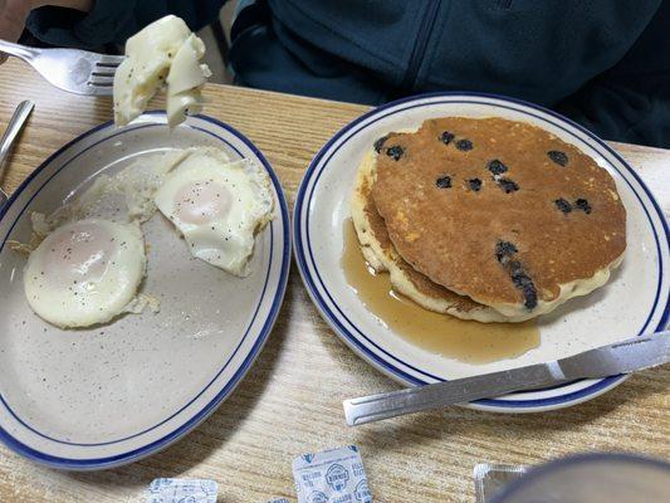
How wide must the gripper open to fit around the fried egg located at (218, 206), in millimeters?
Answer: 72 mm.
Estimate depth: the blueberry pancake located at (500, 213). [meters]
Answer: 0.445 m.
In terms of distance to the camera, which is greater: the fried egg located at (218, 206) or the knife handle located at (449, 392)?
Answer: The fried egg.
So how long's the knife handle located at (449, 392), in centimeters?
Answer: 12.1 cm.
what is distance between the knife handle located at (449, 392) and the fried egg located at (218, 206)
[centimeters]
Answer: 20.7 cm.
